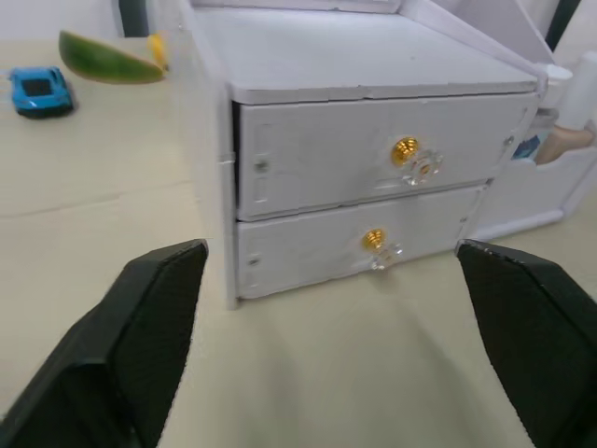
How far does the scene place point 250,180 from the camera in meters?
0.144

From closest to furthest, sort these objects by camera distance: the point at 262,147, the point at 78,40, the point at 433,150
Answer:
the point at 262,147 < the point at 433,150 < the point at 78,40

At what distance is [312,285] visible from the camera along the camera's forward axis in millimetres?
213

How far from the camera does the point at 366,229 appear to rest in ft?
0.622

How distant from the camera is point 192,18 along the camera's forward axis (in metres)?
0.170

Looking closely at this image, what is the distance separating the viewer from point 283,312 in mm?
198

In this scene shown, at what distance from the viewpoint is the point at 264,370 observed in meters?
0.171

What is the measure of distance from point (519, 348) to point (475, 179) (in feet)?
0.474

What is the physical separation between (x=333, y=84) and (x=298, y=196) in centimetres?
4.7

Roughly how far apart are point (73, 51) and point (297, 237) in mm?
394

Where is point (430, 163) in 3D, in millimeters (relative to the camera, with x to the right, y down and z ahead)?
(62, -27, 176)

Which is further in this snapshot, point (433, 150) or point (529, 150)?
point (529, 150)

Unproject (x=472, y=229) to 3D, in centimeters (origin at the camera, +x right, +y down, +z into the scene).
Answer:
(11.1, 0.5, 23.6)

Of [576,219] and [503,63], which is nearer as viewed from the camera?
[503,63]

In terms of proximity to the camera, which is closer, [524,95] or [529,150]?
[524,95]

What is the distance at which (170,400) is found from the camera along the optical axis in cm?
7.2

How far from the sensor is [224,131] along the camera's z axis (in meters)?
0.128

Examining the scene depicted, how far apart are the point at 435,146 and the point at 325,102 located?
64 millimetres

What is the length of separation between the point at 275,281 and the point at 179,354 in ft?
0.370

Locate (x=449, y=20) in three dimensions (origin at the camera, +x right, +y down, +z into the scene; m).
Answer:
(0.097, -0.129, 0.237)

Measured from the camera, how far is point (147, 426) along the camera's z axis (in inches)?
2.51

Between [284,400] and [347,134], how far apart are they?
0.115 m

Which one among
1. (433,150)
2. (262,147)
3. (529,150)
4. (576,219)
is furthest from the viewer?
(576,219)
